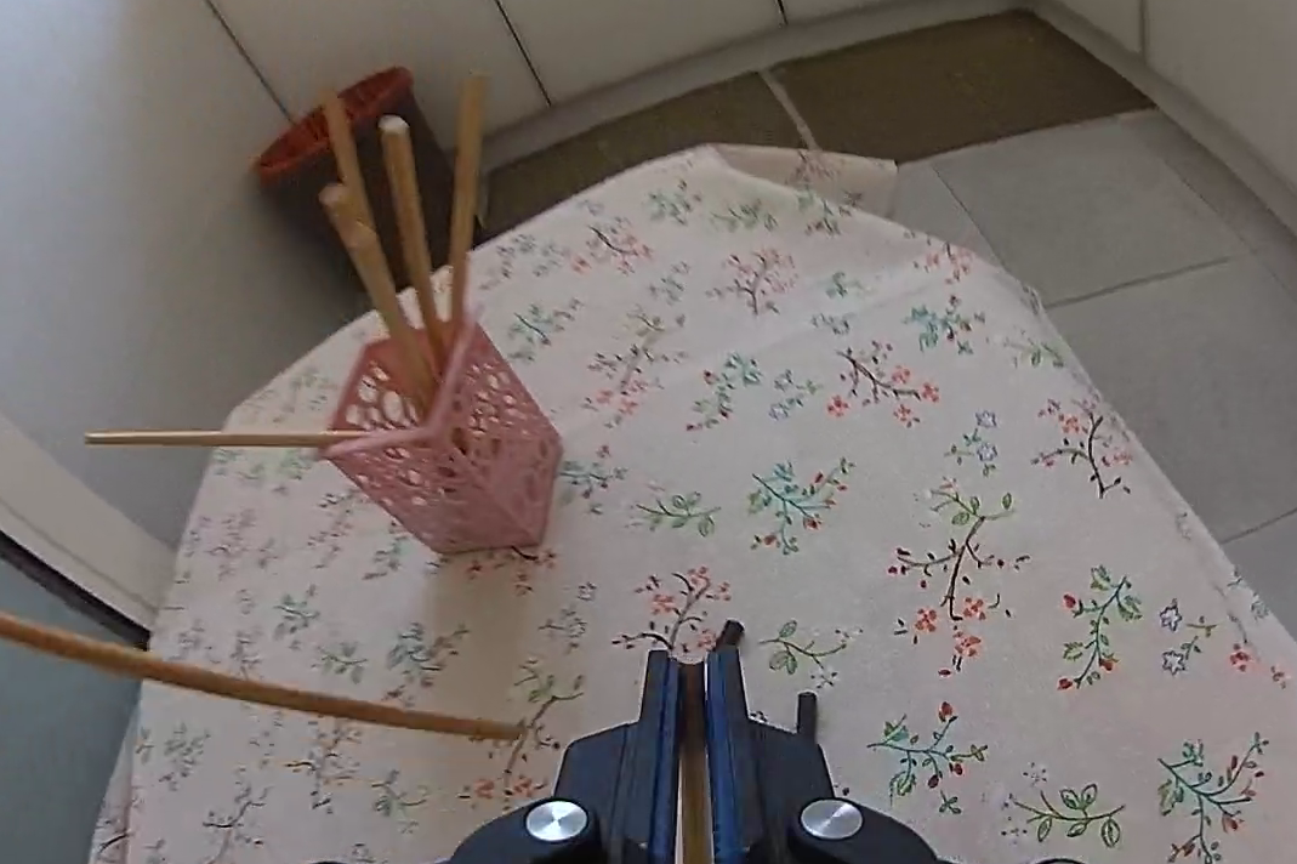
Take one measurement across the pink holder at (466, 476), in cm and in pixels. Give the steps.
Actual span ≈ 9.2 cm
Edges: (389, 511), (515, 375)
Span in the image = √((515 − 389)² + (511 − 375)²) = 185 px
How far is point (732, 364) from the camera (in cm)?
39.7
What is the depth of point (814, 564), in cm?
31.7
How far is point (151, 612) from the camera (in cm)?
46.9
